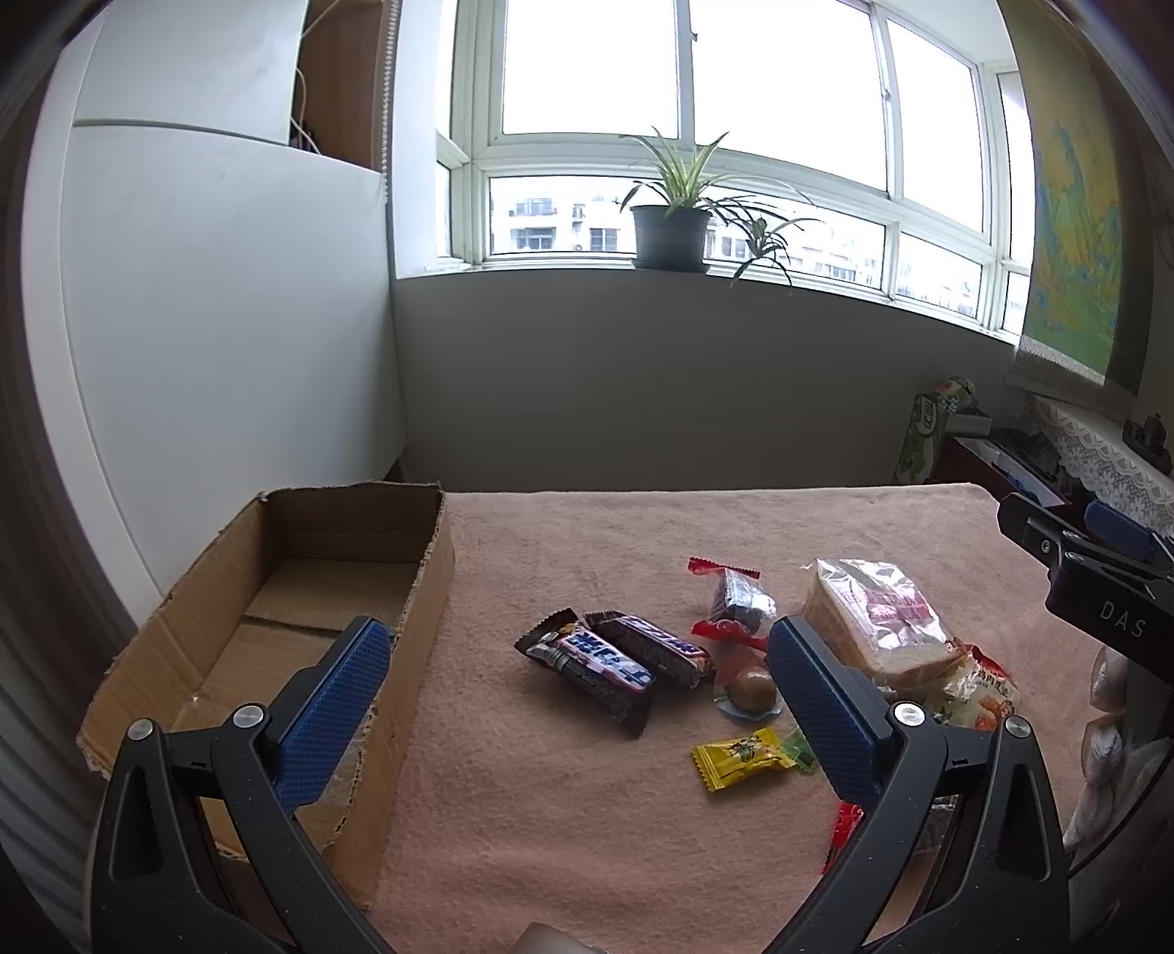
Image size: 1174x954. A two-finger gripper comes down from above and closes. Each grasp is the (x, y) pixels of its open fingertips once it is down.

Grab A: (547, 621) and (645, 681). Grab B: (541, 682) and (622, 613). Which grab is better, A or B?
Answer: B

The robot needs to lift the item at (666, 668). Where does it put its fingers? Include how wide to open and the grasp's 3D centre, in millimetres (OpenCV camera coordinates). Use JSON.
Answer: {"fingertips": [[588, 725], [630, 611]], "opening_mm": 88, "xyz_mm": [19, 98, 239]}

